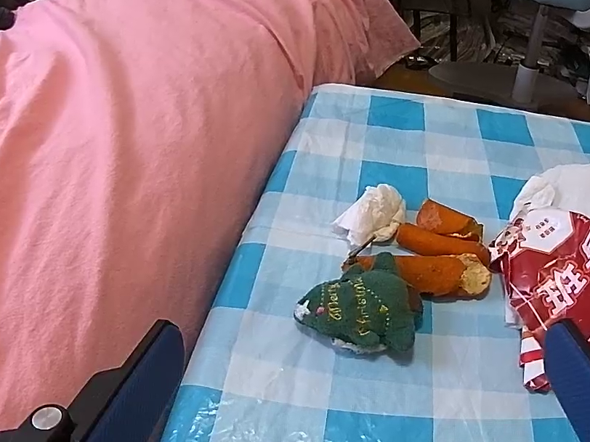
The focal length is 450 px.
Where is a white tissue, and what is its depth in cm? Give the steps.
Pixel: (373, 216)
Edge pixels: (357, 202), (392, 237)
Size in pixels = √((392 - 357)² + (237 - 202)²) = 49 px
Physical size ≈ 3.5 cm
Distance = focal length × physical size / size in pixels = 450 × 3.5 / 49 = 32.1 cm
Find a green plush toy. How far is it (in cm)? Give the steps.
Pixel: (365, 311)
Edge pixels: (329, 336), (412, 290)
Size in pixels = √((412 - 329)² + (336 - 290)²) = 95 px
Physical size ≈ 5.4 cm
Distance = focal length × physical size / size in pixels = 450 × 5.4 / 95 = 25.6 cm
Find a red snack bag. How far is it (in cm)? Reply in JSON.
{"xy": [564, 269], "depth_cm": 25.7}
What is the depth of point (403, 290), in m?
0.250
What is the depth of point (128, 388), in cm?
7.8
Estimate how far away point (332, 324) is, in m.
0.236
